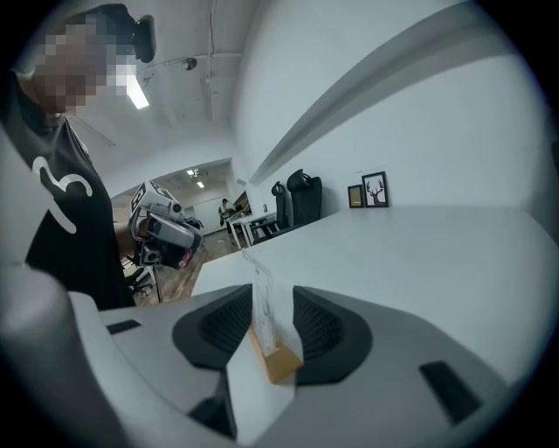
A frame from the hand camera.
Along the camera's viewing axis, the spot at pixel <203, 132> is 223.7 centimetres out.
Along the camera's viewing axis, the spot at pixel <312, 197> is 101.8 centimetres out.
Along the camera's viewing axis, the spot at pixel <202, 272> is 46.5 centimetres out.
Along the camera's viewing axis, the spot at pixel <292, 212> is 161.9 centimetres out.
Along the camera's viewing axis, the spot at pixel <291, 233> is 68.2 centimetres out.
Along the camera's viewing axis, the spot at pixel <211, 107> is 187.0 centimetres out.
